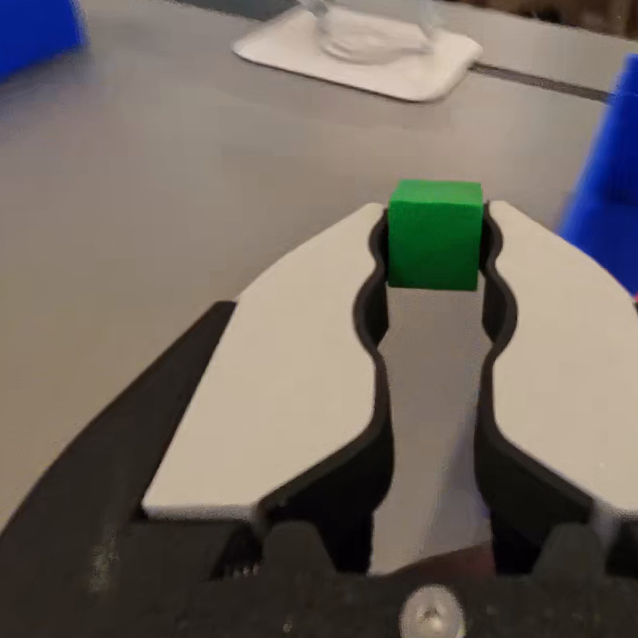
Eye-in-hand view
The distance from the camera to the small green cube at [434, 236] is 4.5 in.
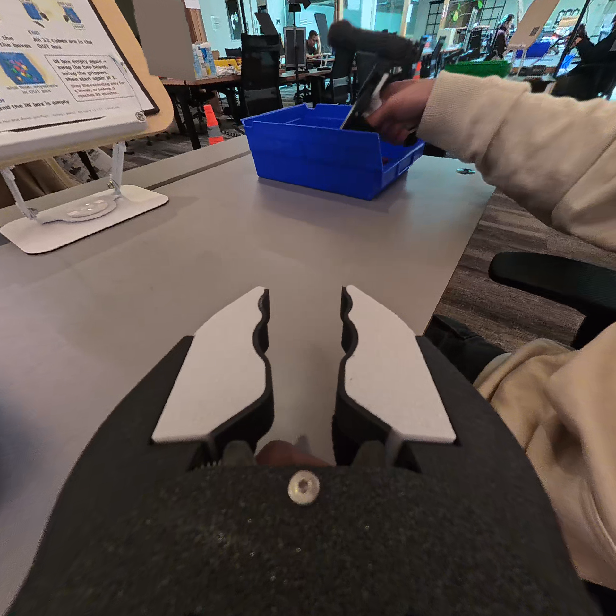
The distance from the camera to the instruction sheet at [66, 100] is 12.9 in.
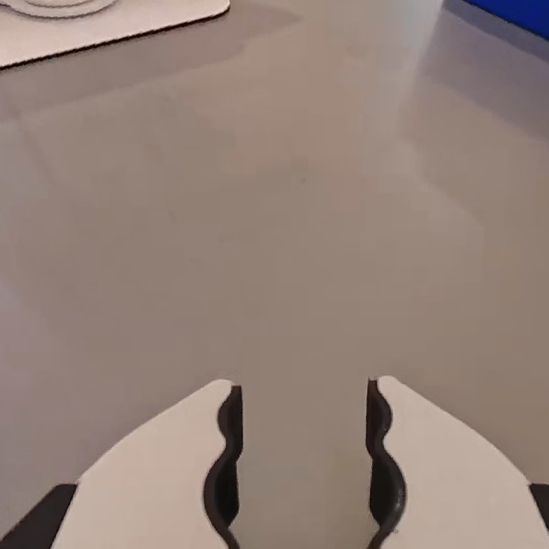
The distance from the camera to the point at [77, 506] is 3.3 in.
